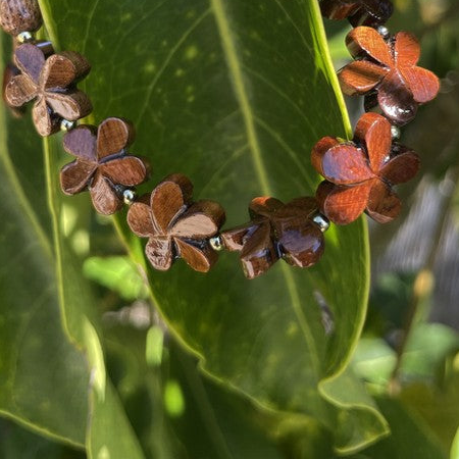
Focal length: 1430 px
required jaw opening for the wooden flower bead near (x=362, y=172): 0.015 metres.
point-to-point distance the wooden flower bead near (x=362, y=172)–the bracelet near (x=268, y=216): 0.016 metres.
